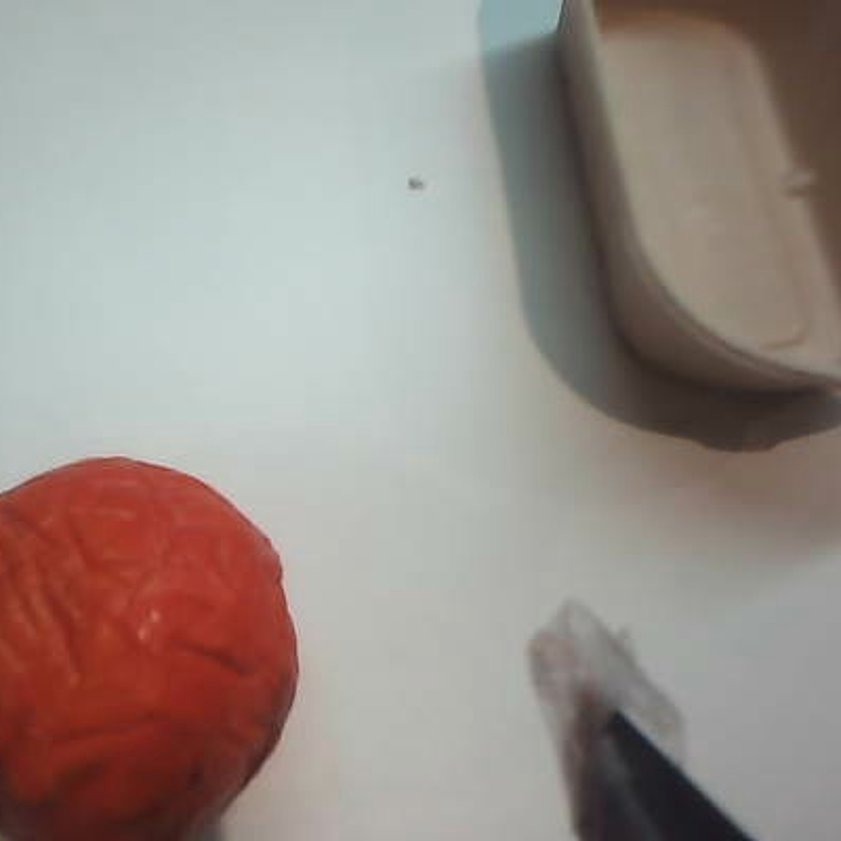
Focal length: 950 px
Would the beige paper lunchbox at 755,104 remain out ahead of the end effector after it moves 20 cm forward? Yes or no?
Yes.
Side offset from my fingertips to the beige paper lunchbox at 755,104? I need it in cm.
17 cm right.
